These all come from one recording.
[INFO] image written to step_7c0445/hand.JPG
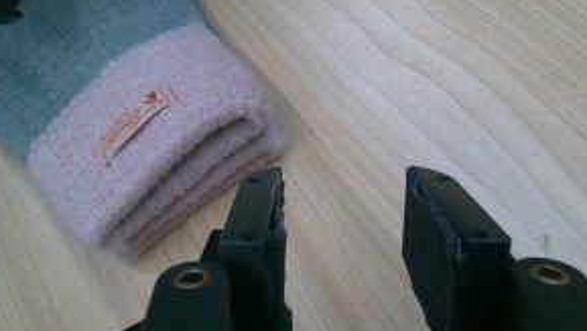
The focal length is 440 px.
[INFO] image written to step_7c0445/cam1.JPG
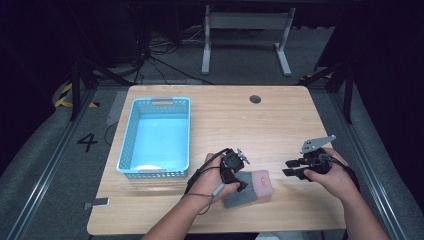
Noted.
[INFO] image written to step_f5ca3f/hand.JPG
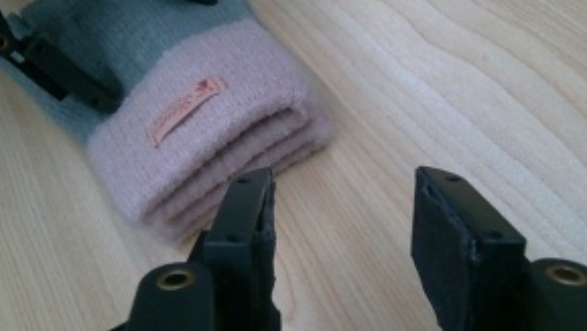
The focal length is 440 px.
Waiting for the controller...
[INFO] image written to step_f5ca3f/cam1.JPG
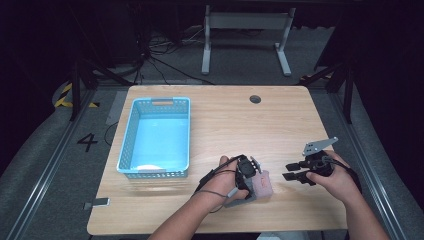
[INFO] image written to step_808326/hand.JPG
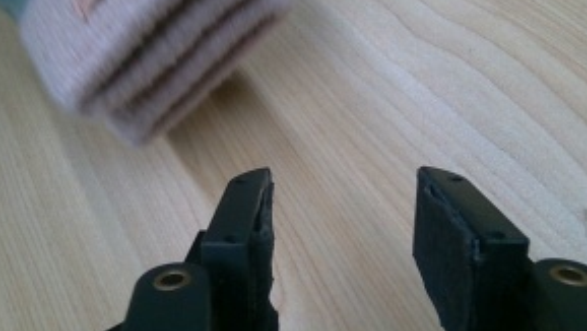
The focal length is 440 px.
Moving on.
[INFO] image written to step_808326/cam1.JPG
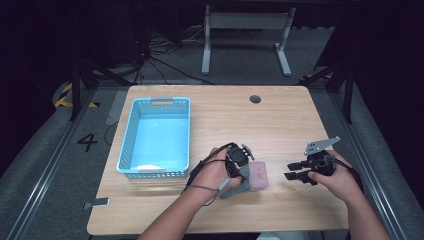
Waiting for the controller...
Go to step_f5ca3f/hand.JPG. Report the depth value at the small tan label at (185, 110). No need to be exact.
Somewhere near 162 millimeters.
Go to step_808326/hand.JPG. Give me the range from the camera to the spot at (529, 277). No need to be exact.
About 68 millimeters.
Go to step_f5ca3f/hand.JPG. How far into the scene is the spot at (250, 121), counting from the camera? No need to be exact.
Its depth is about 158 millimeters.
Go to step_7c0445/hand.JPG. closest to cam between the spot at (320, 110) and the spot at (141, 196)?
Looks like the spot at (141, 196).
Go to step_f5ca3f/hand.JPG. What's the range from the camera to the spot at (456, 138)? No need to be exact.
The spot at (456, 138) sits about 165 millimeters away.
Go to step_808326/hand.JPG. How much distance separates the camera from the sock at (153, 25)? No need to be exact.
Somewhere near 128 millimeters.
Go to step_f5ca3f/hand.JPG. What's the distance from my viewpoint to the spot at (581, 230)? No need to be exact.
About 143 millimeters.
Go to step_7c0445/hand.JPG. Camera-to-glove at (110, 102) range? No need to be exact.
161 millimeters, roughly.
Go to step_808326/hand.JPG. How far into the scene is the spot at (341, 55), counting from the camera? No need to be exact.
It's 190 millimeters away.
